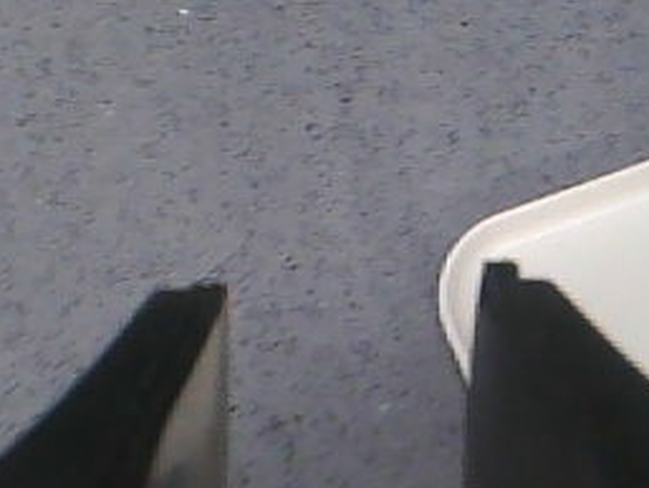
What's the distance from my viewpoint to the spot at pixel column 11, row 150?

519 mm

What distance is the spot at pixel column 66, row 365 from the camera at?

478 mm

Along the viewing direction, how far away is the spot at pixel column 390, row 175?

491 mm

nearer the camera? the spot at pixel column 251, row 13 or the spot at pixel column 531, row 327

the spot at pixel column 531, row 327

